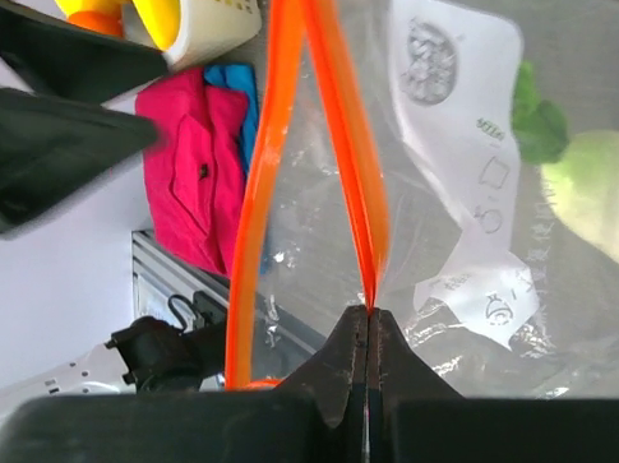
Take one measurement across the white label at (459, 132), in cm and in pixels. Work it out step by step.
Real size ≈ 24.2 cm
Edge pixels: (452, 4), (472, 329)
Apparent size = √((472 - 452)² + (329 - 4)²) = 326 px
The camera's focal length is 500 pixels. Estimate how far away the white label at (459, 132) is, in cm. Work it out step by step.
Depth = focal length · real size / apparent size = 500 · 24.2 / 326 = 37.1 cm
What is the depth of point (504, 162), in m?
0.35
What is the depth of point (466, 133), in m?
0.37
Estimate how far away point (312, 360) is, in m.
0.10
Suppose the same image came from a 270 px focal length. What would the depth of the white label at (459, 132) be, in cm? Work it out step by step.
Depth = focal length · real size / apparent size = 270 · 24.2 / 326 = 20.0 cm
